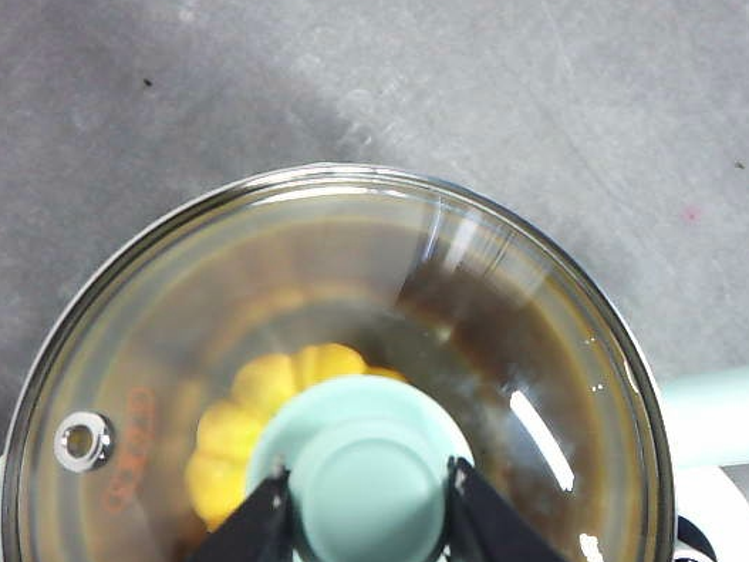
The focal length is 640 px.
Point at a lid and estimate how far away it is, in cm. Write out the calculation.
Pixel: (294, 279)
Edge pixels: (14, 416), (658, 416)
Apparent span = 658 − 14 = 644 px
Actual span ≈ 15.5 cm
Depth = focal length × actual span ÷ apparent span = 640 × 15.5 ÷ 644 = 15.4 cm
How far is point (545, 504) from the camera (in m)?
0.165
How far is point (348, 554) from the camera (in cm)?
10.7
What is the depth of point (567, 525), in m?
0.164
